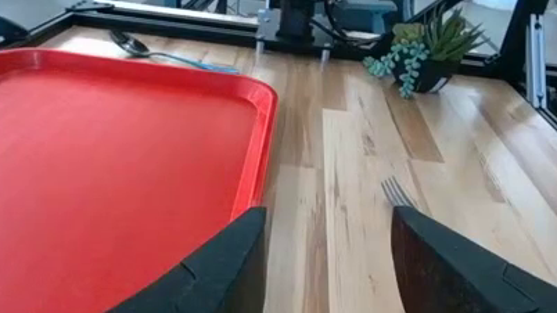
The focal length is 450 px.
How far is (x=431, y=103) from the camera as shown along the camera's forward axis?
0.628 metres

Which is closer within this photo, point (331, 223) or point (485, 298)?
point (485, 298)

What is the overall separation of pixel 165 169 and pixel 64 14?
0.481 meters

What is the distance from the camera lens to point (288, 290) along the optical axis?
1.021 ft

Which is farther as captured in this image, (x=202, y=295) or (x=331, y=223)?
(x=331, y=223)

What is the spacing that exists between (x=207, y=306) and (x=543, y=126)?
658 millimetres

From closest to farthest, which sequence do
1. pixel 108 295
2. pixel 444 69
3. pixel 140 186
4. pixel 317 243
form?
1. pixel 108 295
2. pixel 317 243
3. pixel 140 186
4. pixel 444 69

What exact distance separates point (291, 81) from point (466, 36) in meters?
0.252

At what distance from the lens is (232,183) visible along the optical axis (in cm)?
41.1

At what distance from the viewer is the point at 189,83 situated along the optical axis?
57.6cm

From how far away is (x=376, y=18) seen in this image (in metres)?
2.016

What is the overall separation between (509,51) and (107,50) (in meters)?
0.639

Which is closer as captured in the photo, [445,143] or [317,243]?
[317,243]

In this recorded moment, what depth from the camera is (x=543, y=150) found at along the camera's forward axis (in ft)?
1.758

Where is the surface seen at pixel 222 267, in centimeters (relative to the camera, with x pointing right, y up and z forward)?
(-0.9, -1.8, 7.3)

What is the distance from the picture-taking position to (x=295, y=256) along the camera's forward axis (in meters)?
0.340

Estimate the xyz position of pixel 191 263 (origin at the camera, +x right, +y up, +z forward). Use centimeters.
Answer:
(-1.4, -1.8, 7.5)

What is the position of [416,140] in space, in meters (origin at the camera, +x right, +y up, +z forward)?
(0.163, 0.019, 0.524)

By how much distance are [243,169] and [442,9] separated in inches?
18.30

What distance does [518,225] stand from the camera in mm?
399

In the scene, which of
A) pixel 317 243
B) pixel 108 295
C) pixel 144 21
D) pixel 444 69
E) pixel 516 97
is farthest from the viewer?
pixel 144 21

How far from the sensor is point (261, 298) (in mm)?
95

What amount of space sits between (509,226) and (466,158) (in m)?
0.120
